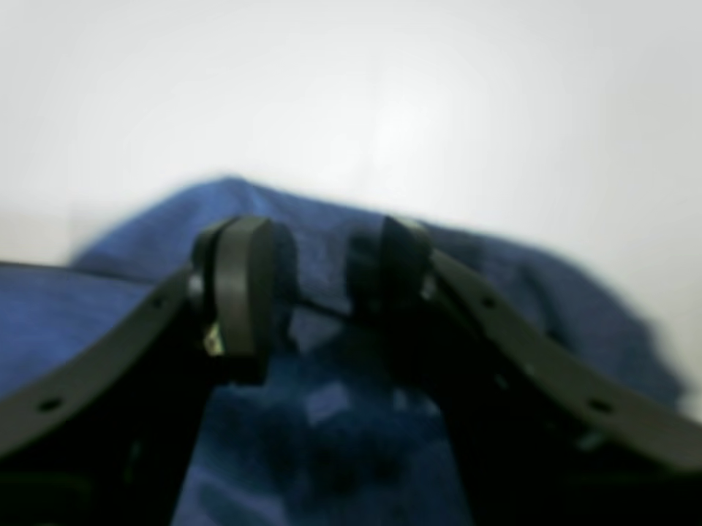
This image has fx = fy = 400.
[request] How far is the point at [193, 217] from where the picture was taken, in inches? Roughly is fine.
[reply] 5in
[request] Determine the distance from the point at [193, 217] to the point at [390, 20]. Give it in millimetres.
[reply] 90mm
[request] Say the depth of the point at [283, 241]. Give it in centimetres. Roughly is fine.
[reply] 12cm
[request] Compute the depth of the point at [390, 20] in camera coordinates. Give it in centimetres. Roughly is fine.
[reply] 13cm
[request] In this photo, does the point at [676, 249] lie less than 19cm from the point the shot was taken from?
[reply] yes
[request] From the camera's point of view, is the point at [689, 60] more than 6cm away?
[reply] yes
